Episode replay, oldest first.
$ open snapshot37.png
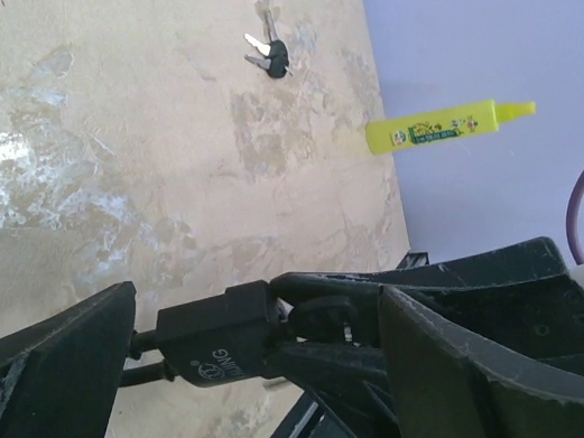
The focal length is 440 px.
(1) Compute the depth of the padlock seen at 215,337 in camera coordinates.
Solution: About 16.5 centimetres from the camera.
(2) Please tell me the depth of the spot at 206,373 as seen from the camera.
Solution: Roughly 17.7 centimetres from the viewpoint.
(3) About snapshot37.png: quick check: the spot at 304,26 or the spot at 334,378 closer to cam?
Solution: The spot at 334,378, by the look of it.
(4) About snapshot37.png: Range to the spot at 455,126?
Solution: Looks like 57.1 centimetres.
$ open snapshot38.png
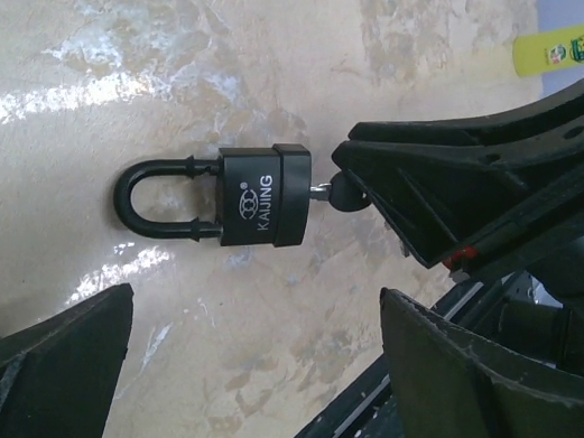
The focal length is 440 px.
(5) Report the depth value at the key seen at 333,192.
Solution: It's 25.7 centimetres away.
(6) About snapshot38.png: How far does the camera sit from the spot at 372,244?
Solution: Estimated at 35.8 centimetres.
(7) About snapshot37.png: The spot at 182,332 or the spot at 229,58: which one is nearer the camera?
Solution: That's the spot at 182,332.
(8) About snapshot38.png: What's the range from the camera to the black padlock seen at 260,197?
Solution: I'd estimate 23.1 centimetres.
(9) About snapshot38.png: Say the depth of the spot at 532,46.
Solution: Estimated at 52.4 centimetres.
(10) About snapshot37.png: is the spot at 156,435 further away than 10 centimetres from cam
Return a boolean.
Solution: true
